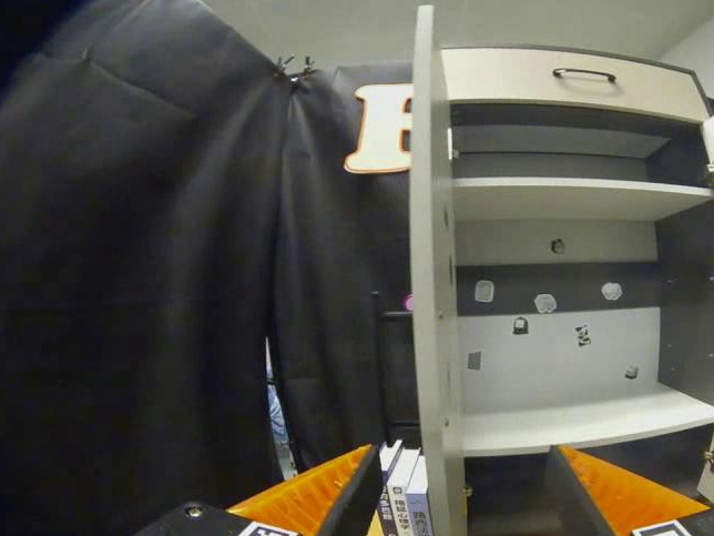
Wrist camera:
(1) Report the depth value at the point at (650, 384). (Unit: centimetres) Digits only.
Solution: 53.4
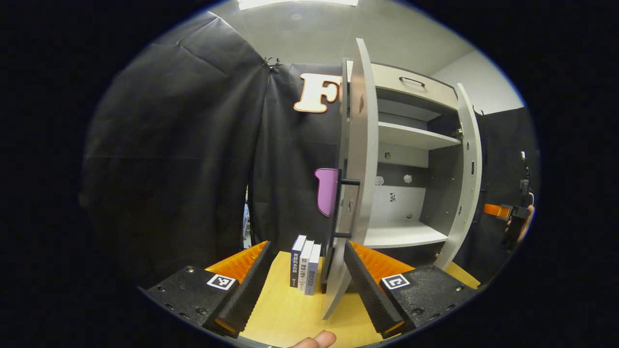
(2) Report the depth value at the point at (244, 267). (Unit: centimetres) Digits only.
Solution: 9.0
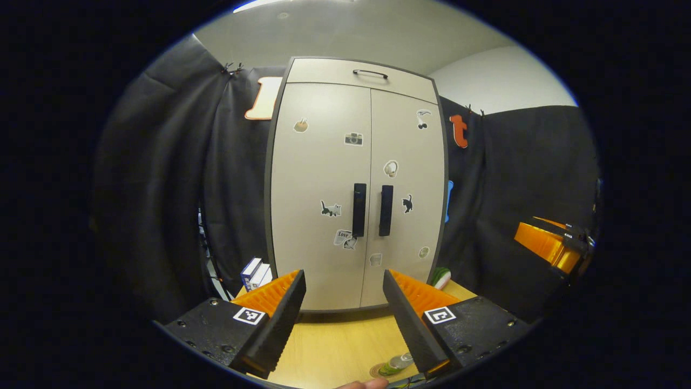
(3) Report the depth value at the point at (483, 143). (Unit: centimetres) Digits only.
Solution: 87.0
